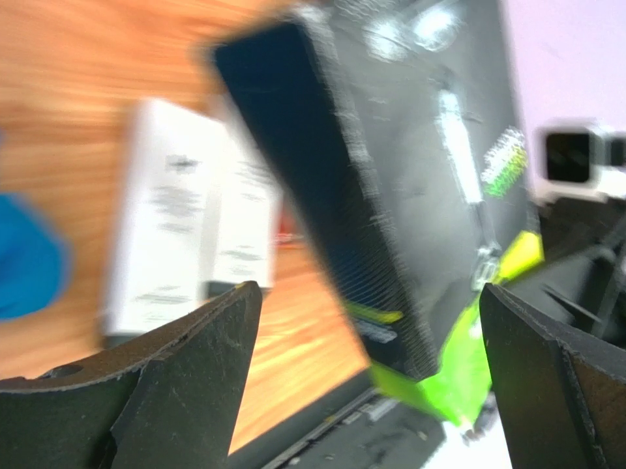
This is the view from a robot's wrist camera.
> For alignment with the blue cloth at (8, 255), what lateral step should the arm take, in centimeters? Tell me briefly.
Estimate: 19.9cm left.
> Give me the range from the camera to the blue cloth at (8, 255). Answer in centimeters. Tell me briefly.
Estimated at 22.9cm.
